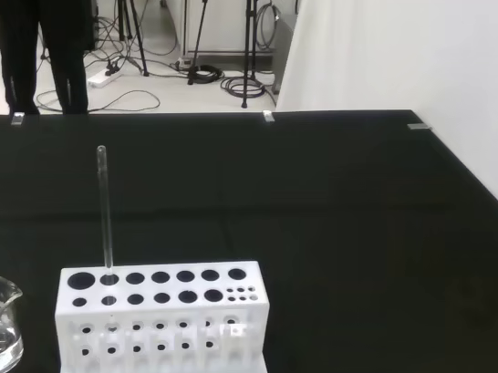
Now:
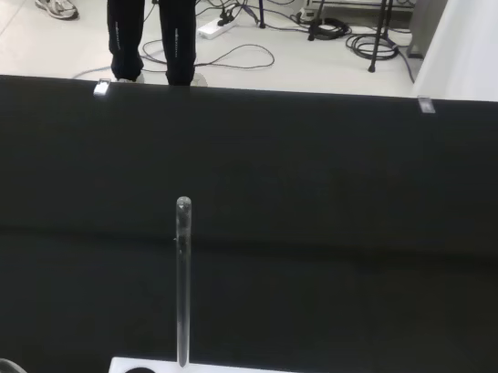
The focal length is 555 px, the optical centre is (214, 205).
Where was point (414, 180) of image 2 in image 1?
[260, 164]
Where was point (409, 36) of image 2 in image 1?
[272, 76]
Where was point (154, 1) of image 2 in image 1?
[43, 57]
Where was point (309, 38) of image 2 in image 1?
[189, 83]
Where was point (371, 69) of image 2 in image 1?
[244, 106]
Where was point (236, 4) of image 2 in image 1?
[120, 56]
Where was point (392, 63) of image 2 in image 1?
[261, 99]
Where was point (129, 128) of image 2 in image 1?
[45, 146]
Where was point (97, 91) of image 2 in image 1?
[14, 122]
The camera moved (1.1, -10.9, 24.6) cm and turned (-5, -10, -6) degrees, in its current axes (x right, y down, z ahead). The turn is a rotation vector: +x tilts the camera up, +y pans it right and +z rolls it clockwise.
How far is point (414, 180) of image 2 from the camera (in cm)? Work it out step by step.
Match in image 1: (260, 164)
Lens distortion: small
With the camera's turn undone = (260, 164) rotated by (5, 10, 6) degrees = (368, 123)
Shift in y = 123 - 180 = -57 px
Pixels from centre = 123 - 205 = -82 px
Depth = (focal length · move down - pixels from centre · move ahead) / shift = (555 · (-10.9) - (-82) · 24.6) / (-57) = (-6049.5 - (-2017.2)) / (-57) = -4032.3 / (-57) = 70.7 cm
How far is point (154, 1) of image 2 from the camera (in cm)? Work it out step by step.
Match in image 1: (43, 57)
Lens distortion: small
With the camera's turn undone = (43, 57) rotated by (5, 10, 6) degrees = (160, -2)
Shift in x = 160 - 154 = 6 px, too small to triangulate
Depth by eye ≈ 284.4 cm
